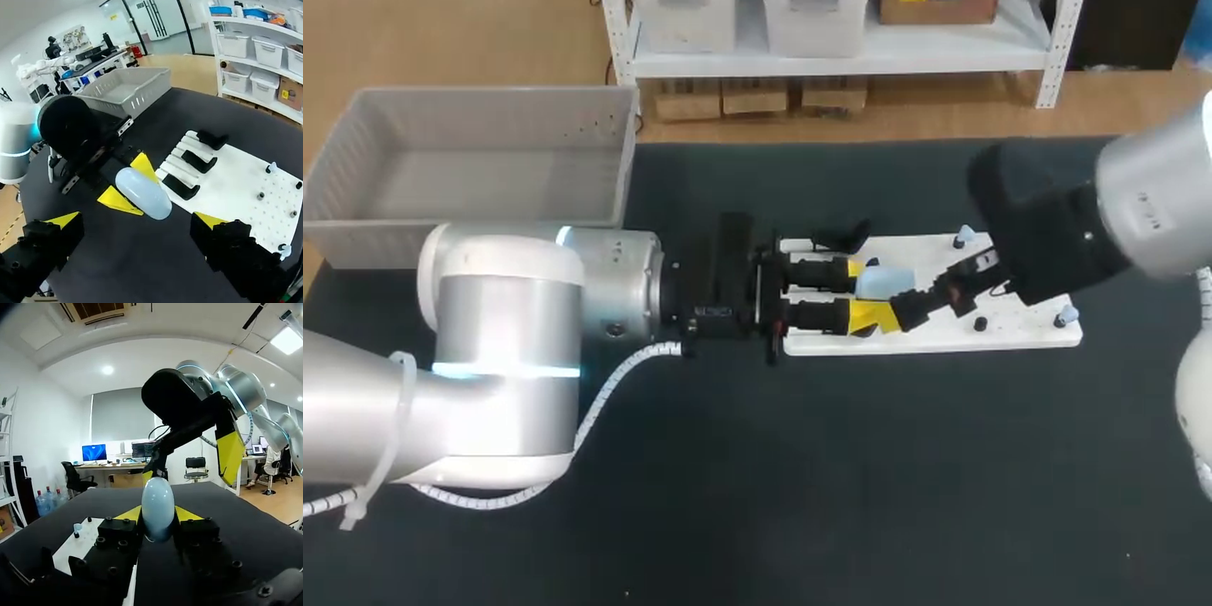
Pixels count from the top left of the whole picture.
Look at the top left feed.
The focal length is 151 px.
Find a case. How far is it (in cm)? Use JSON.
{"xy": [144, 194], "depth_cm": 11.1}
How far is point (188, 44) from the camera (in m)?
2.693
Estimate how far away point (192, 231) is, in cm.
9.7
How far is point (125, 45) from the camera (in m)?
3.616
